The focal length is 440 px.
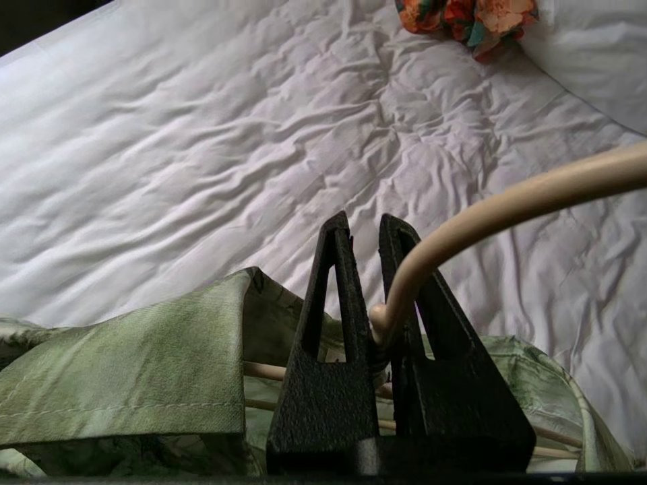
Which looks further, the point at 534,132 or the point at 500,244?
the point at 534,132

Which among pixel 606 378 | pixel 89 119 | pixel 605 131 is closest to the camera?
pixel 606 378

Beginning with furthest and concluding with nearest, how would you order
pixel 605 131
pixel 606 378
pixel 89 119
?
pixel 605 131 → pixel 89 119 → pixel 606 378

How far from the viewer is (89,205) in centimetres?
61.0

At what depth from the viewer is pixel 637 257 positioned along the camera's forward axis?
65.7 centimetres

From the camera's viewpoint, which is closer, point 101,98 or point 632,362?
point 632,362

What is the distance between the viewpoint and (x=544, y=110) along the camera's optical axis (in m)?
0.769

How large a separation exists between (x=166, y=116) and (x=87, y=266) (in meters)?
0.261

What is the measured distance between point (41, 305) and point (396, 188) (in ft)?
1.673

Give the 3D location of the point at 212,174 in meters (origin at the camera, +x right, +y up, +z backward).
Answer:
(-0.165, 0.102, -0.652)

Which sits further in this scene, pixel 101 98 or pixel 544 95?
pixel 544 95

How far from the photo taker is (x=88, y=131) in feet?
2.154

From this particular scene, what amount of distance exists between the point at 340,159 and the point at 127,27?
1.416 feet

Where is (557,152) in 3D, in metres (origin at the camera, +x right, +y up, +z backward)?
(0.400, 0.154, -0.730)

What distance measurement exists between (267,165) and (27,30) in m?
1.328

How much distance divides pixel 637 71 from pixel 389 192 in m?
0.468

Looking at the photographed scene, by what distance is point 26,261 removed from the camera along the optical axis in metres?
0.569

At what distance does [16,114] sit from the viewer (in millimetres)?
653

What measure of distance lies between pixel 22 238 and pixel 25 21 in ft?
4.145

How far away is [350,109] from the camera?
28.53 inches

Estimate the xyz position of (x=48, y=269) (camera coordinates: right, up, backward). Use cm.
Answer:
(-35.7, -3.4, -56.8)

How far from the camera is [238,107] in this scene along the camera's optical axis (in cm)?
70.5

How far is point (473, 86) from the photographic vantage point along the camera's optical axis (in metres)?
0.778
